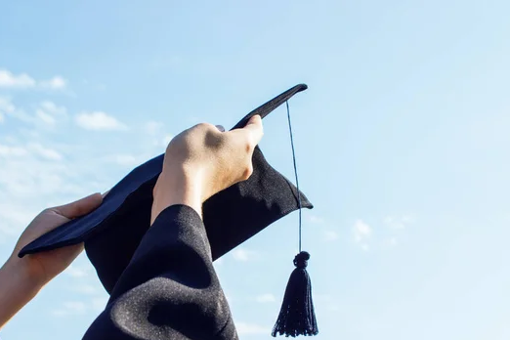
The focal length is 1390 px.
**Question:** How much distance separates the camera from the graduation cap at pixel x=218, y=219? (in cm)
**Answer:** 129.1 centimeters.

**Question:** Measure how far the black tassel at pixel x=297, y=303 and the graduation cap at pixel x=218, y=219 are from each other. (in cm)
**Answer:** 16.8 centimeters.

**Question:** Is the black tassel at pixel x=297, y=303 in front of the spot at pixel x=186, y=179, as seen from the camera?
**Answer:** No.

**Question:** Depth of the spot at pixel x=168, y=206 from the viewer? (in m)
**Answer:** 1.013 meters.

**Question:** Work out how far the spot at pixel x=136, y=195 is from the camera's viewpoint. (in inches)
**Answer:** 48.6 inches.

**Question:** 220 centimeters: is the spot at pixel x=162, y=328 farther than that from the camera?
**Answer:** No.

